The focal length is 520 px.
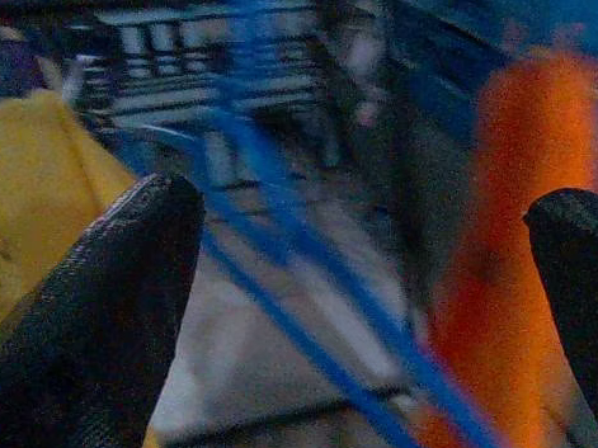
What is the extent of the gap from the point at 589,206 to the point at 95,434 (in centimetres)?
8.4

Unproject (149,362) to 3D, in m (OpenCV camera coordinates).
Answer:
(-0.022, 0.020, 0.078)

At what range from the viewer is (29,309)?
0.221 ft

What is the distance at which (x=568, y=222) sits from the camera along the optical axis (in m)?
0.087

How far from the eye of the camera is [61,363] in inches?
2.42

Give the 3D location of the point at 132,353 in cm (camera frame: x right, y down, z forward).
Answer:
(-2.3, 1.8, 7.3)

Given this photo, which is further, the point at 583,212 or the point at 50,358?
the point at 583,212

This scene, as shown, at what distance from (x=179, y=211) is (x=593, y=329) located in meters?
0.071

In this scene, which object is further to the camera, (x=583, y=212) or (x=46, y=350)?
(x=583, y=212)

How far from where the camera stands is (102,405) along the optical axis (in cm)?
6.8

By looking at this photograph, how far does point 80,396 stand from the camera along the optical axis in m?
0.065

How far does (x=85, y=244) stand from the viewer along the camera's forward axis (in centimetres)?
7.6

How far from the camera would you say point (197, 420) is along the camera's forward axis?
954 mm

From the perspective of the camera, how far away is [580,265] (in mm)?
84

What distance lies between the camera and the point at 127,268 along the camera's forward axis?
2.87 inches

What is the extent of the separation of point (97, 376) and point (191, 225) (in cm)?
3.5

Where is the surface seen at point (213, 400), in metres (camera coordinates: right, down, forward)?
(-0.156, 0.325, 0.980)

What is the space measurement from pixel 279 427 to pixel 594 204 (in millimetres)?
922
